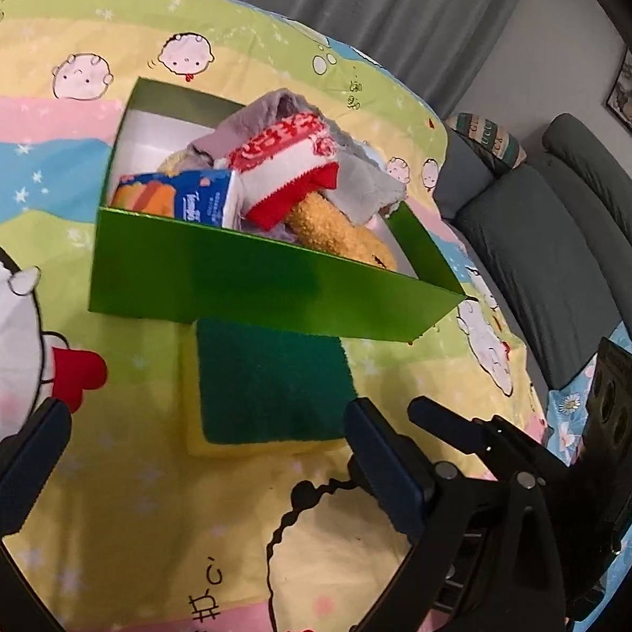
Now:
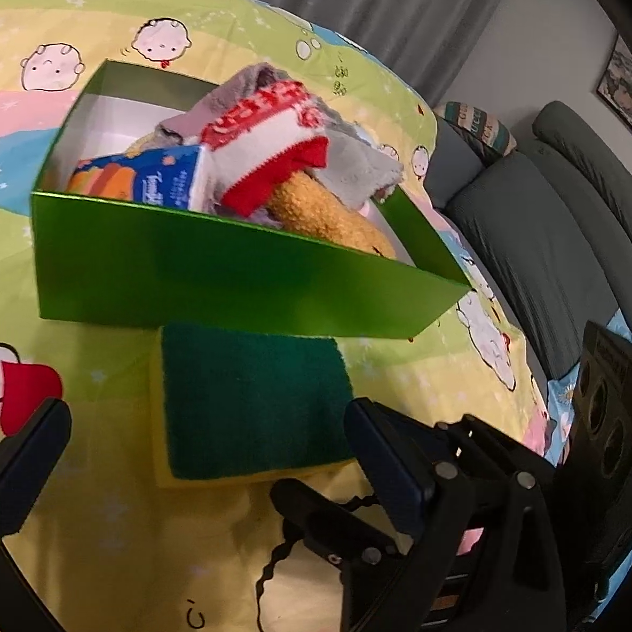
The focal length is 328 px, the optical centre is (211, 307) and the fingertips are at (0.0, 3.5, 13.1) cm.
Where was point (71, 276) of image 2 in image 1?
[118, 277]
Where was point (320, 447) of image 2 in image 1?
[325, 426]
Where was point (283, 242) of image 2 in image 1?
[298, 255]
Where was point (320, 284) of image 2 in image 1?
[328, 290]
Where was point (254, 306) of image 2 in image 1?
[272, 307]
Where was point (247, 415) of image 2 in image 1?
[265, 396]
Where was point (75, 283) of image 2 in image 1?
[121, 283]
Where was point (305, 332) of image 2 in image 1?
[314, 331]
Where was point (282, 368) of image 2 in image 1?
[295, 360]
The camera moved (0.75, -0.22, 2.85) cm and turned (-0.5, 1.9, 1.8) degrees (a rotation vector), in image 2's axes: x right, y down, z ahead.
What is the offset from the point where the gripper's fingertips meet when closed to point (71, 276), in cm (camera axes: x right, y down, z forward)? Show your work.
Match in image 1: (118, 277)
Lens distortion: too large to triangulate
Estimated depth ≈ 11.9 cm
Right of the camera ≈ -5.5 cm
Down from the camera ≈ -1.2 cm
From the fingertips = (right, down, depth) − fingertips = (-5.5, -1.2, 11.9) − (0.0, 3.5, 13.1) = (-5.5, -4.7, -1.2) cm
Is that point where the fingertips would close? no
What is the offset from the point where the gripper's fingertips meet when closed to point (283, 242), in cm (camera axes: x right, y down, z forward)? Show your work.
Match in image 1: (298, 255)
Lens distortion: small
Corrected for the turn = (298, 255) rotated by (0.5, -1.9, -1.8) degrees = (285, 250)
Shift in y = 250 − 242 = 8 px, too small to triangulate
Estimated depth ≈ 12.0 cm
Right of the camera = (x − centre x) × depth ÷ focal length = (283 − 211) × 12.0 ÷ 328 = 2.6 cm
Down from the camera = (y − centre y) × depth ÷ focal length = (242 − 307) × 12.0 ÷ 328 = -2.4 cm
From the fingertips = (right, down, depth) − fingertips = (2.6, -2.4, 12.0) − (0.0, 3.5, 13.1) = (2.6, -5.9, -1.1) cm
Is that point where the fingertips would close? no
